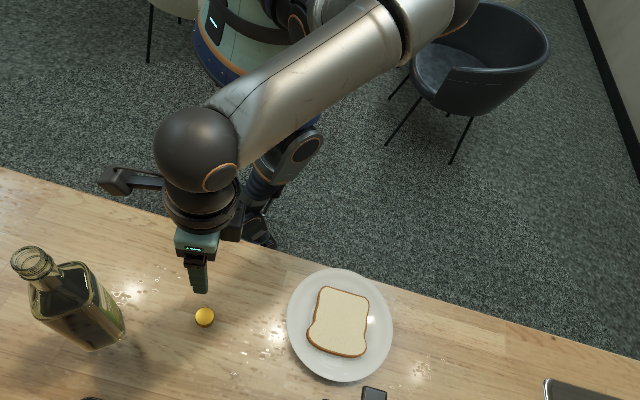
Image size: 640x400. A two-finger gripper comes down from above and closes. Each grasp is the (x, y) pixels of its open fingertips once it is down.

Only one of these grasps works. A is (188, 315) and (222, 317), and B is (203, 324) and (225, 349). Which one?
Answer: A

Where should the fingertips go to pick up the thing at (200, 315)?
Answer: [[189, 322], [220, 315]]

